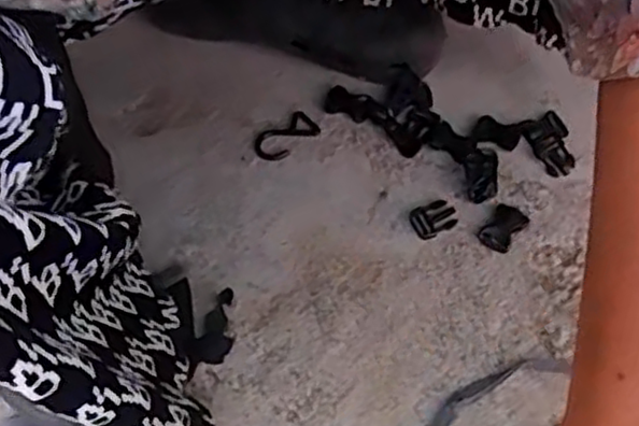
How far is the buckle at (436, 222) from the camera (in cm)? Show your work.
Endpoints: (411, 228), (455, 211)
Real size: about 3.6 cm
Size in pixels = sqrt((455 - 411)^2 + (228 - 211)^2) = 47 px
Focal length: about 740 px
Distance from the camera = focal length * real size / size in pixels = 740 * 3.6 / 47 = 56.7 cm
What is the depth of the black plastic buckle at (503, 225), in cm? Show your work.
Endpoints: (517, 207), (486, 248)
Real size: about 3.9 cm
Size in pixels = sqrt((517 - 486)^2 + (248 - 207)^2) = 51 px
Distance from the camera = focal length * real size / size in pixels = 740 * 3.9 / 51 = 56.6 cm
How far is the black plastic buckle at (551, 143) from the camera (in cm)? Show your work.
Endpoints: (537, 116), (567, 175)
Real size: about 5.4 cm
Size in pixels = sqrt((567 - 537)^2 + (175 - 116)^2) = 66 px
Distance from the camera = focal length * real size / size in pixels = 740 * 5.4 / 66 = 60.5 cm
